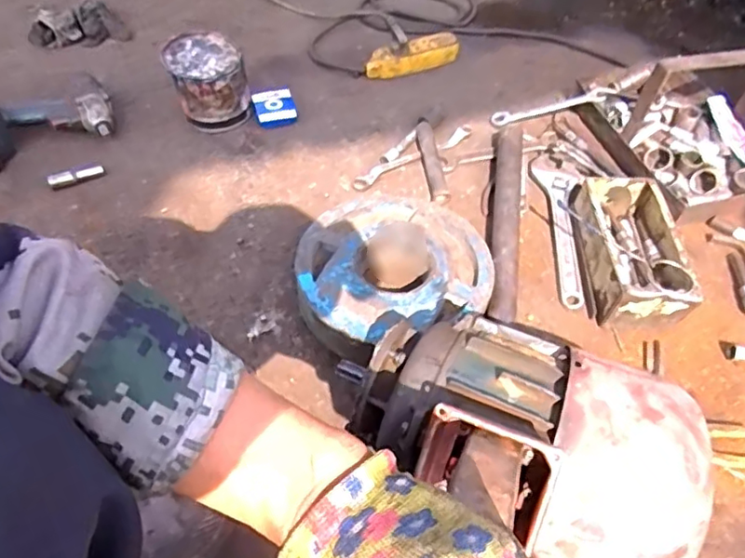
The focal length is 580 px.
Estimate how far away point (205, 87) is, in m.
0.909
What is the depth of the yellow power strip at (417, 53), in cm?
106.2
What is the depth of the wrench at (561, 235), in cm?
84.3
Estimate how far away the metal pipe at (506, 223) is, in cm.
83.3
